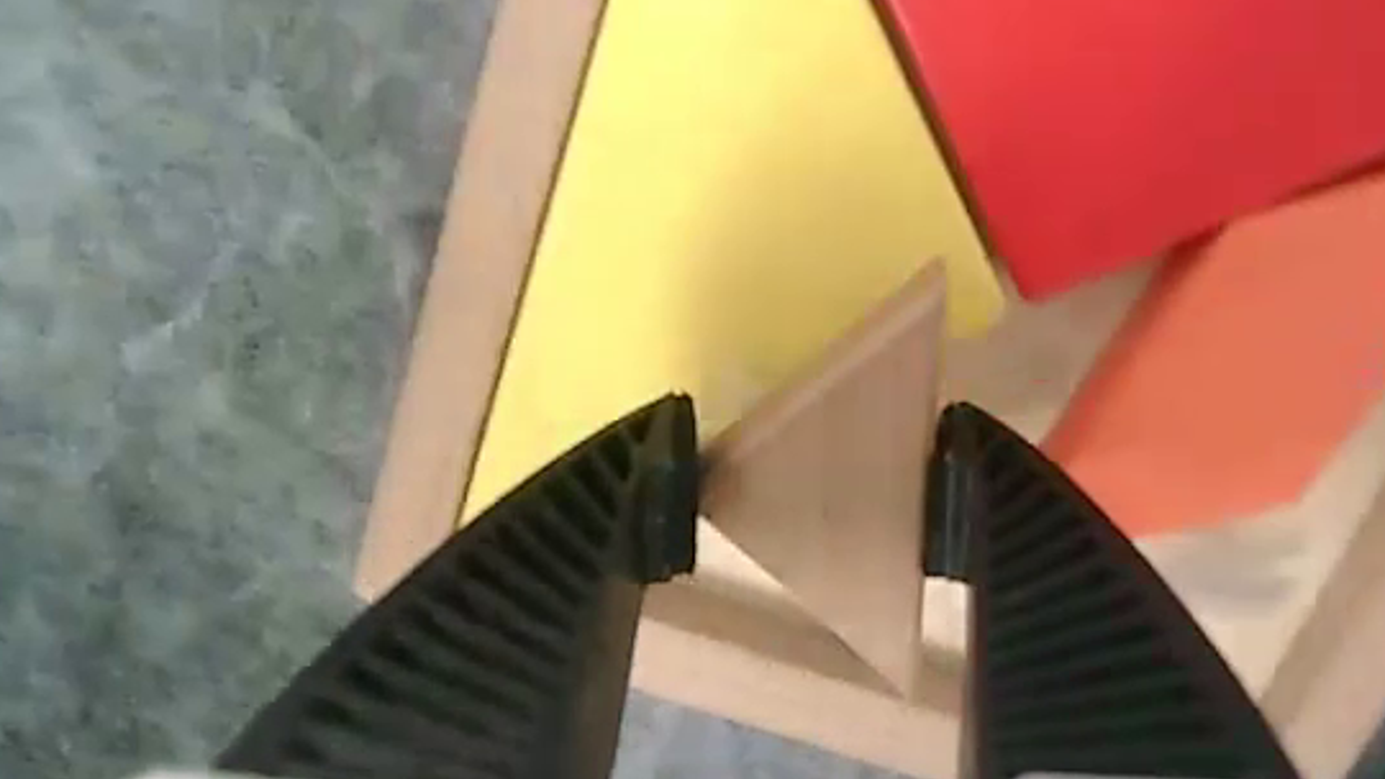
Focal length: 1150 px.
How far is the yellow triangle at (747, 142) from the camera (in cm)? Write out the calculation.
Physical size ≈ 4.5 cm
Edges: (580, 95), (963, 204)
Size in pixels = √((963 - 580)² + (204 - 95)²) = 398 px
Distance from the camera = focal length × physical size / size in pixels = 1150 × 4.5 / 398 = 13.0 cm
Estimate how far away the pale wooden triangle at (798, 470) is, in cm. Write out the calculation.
Physical size ≈ 2.3 cm
Edges: (706, 463), (924, 480)
Size in pixels = √((924 - 706)² + (480 - 463)²) = 219 px
Distance from the camera = focal length × physical size / size in pixels = 1150 × 2.3 / 219 = 12.1 cm
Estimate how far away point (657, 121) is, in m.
0.130
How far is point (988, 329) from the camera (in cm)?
13.7
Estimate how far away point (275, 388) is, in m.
0.147
